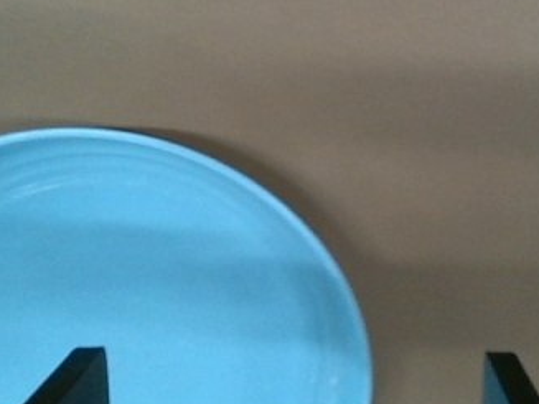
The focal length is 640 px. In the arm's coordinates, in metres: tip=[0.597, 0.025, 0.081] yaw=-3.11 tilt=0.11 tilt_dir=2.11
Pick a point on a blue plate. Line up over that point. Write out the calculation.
Blue plate: pixel (30, 246)
Spot straight below the gripper: (301, 256)
Offset right in the picture ≈ -0.101 m
Offset up in the picture ≈ 0.004 m
Picture right, in the arm's axes = (cos(yaw), sin(yaw)) = (cos(-3.11), sin(-3.11)) = (-1.000, -0.032)
Picture up, in the arm's axes = (-sin(yaw), cos(yaw)) = (0.032, -1.000)
Move = offset right · picture right + offset up · picture up = -0.101 · (-1.000, -0.032) + 0.004 · (0.032, -1.000) = (0.101, -0.001) m
New position = tip + move = (0.597, 0.025) + (0.101, -0.001) = (0.698, 0.024) m
Distance to move = √(0.101² + (-0.001)²) = 0.101 m
Lined up to begin with (within 0.02 m)? 0.101 ≥ 0.02, so no
